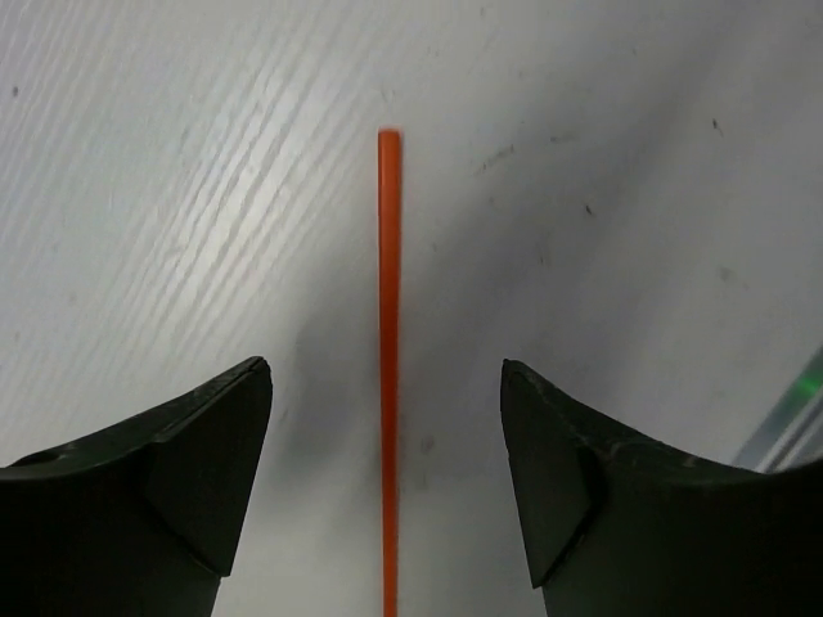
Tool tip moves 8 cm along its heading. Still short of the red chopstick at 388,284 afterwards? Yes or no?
no

